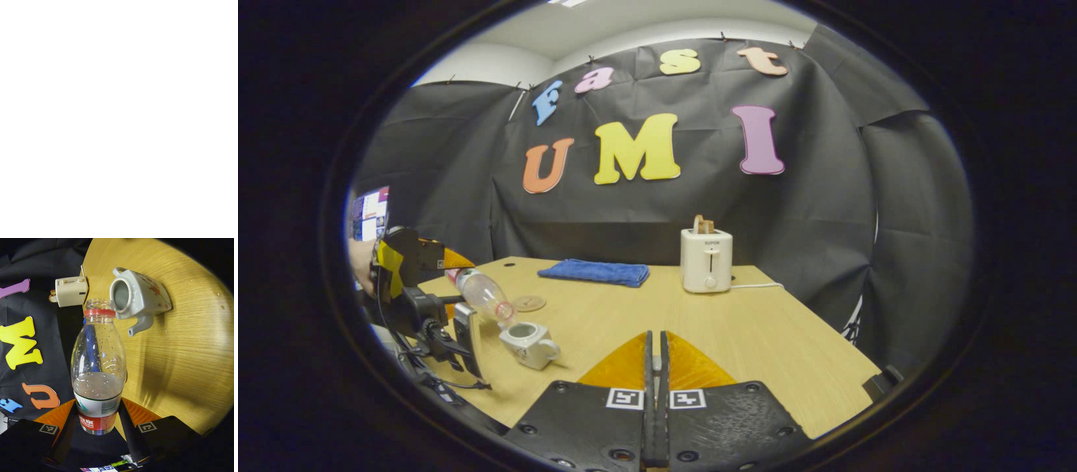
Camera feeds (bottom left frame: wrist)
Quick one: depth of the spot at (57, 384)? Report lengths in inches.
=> 23 inches
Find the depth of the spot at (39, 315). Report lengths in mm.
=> 474 millimetres
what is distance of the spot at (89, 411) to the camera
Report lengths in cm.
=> 9 centimetres
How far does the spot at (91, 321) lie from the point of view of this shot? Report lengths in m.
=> 0.09 metres
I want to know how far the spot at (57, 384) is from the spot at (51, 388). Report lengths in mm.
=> 65 millimetres
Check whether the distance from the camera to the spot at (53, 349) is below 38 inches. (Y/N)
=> Y
